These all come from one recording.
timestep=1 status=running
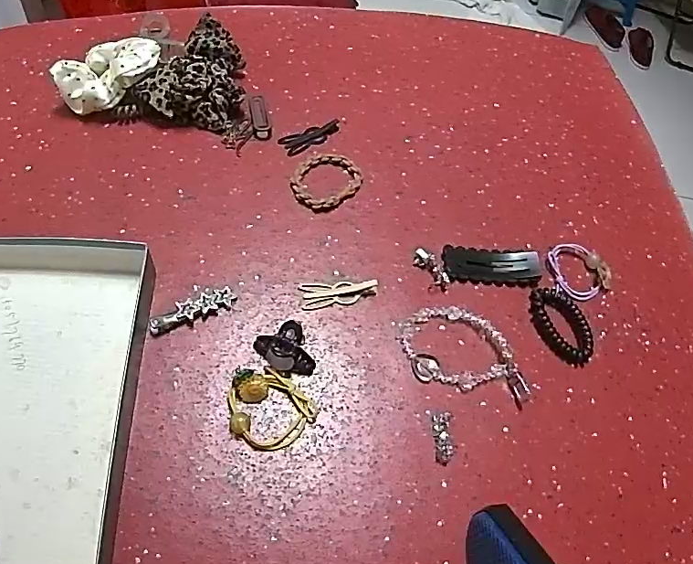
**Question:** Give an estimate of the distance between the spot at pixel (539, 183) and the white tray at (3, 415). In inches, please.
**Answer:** ~18.6 inches

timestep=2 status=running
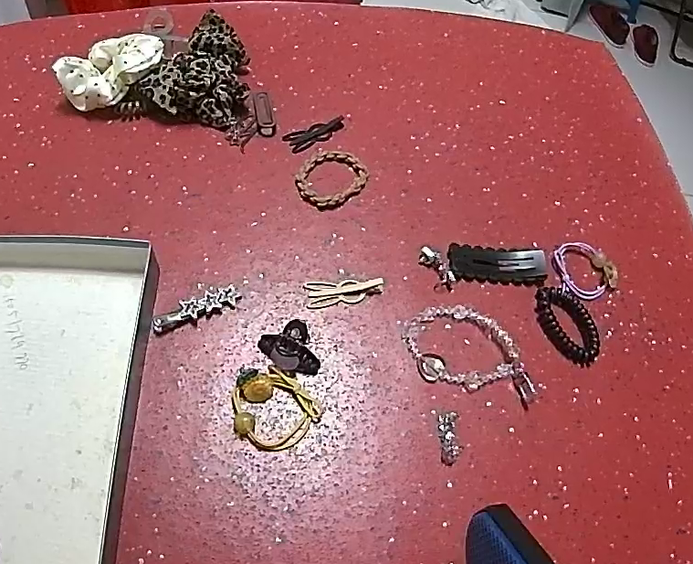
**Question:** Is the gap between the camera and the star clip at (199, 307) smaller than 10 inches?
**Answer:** No

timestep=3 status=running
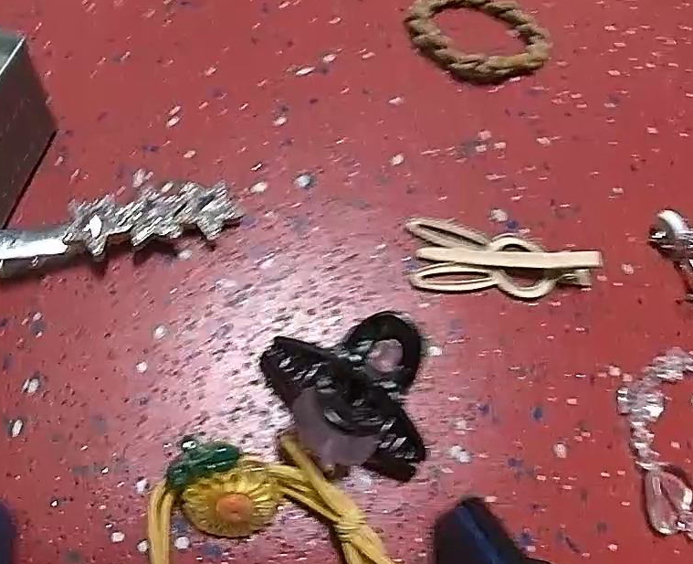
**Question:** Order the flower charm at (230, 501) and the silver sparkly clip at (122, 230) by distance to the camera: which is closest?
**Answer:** The flower charm

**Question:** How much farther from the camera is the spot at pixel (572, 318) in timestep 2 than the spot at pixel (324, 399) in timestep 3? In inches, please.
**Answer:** 12.3 inches

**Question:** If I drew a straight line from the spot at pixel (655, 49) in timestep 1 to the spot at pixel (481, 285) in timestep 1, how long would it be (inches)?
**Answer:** ~76.2 inches

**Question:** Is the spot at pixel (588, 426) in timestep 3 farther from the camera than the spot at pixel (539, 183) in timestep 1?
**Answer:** No

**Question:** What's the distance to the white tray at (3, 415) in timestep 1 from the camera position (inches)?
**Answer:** ~12.4 inches

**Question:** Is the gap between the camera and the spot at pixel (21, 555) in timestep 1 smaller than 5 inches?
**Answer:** No

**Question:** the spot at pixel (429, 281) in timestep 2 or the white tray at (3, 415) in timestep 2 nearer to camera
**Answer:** The white tray at (3, 415) in timestep 2

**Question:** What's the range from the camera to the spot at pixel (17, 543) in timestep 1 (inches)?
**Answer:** ~10.9 inches

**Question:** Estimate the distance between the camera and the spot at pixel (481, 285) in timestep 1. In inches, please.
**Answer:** ~16.7 inches

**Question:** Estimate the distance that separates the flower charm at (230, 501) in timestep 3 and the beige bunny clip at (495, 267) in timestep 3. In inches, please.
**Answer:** ~3.6 inches

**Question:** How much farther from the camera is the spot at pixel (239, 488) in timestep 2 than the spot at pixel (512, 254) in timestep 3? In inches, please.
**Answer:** 6.7 inches

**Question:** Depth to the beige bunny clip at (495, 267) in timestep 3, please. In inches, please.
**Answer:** ~5.8 inches

